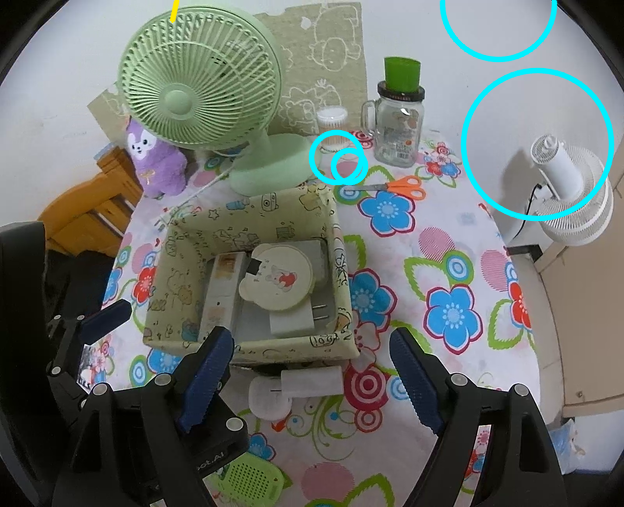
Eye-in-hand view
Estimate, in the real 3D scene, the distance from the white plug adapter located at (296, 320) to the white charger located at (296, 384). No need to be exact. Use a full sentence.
The estimated distance from the white charger located at (296, 384) to the white plug adapter located at (296, 320) is 0.07 meters.
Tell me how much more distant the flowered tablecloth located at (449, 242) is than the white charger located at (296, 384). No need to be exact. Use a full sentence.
In this image, the flowered tablecloth located at (449, 242) is behind the white charger located at (296, 384) by roughly 0.09 meters.
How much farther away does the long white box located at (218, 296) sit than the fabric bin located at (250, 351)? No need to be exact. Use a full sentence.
The camera's distance to the long white box located at (218, 296) is greater than its distance to the fabric bin located at (250, 351) by 0.10 meters.
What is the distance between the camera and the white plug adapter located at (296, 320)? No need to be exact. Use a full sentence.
From the lens, the white plug adapter located at (296, 320) is about 0.24 meters away.
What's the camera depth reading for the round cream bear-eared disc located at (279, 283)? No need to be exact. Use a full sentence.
The range from the camera to the round cream bear-eared disc located at (279, 283) is 0.25 meters.
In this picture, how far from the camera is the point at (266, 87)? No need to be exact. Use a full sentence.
In this image, the depth of the point at (266, 87) is roughly 0.20 meters.
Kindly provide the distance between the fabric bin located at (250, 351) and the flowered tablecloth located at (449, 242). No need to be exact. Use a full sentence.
In the real scene, the fabric bin located at (250, 351) and the flowered tablecloth located at (449, 242) are separated by 0.28 meters, point to point.
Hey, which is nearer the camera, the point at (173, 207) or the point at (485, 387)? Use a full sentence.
For the point at (173, 207) versus the point at (485, 387), closer to the camera is the point at (485, 387).
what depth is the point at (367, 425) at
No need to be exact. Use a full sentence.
Along the camera's viewing axis, the point at (367, 425) is 0.21 meters out.
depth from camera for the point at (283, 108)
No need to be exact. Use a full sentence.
The camera is separated from the point at (283, 108) by 0.40 meters.
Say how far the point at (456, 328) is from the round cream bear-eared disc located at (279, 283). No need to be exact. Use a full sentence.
The straight-line distance between the point at (456, 328) and the round cream bear-eared disc located at (279, 283) is 0.21 meters.
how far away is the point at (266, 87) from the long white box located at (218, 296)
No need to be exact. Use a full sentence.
Measured point to point, the long white box located at (218, 296) and the point at (266, 87) are 0.24 meters apart.
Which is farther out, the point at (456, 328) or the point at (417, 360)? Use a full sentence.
Of the point at (456, 328) and the point at (417, 360), the camera is farther from the point at (456, 328).
